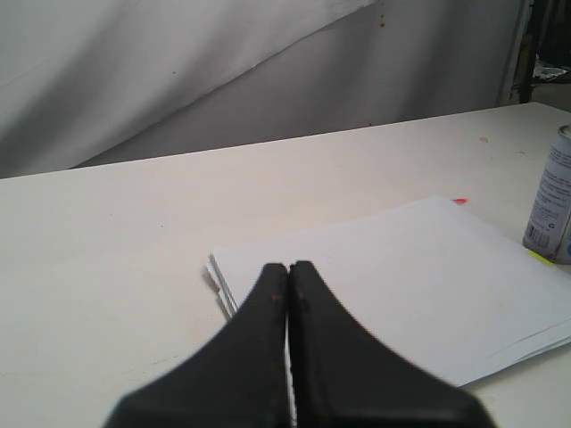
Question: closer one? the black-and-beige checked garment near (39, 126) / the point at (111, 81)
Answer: No black-and-beige checked garment in view.

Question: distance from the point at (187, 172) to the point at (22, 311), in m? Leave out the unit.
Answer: 0.294

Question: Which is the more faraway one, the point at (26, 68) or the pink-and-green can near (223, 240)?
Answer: Not in the image.

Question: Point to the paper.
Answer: (401, 277)

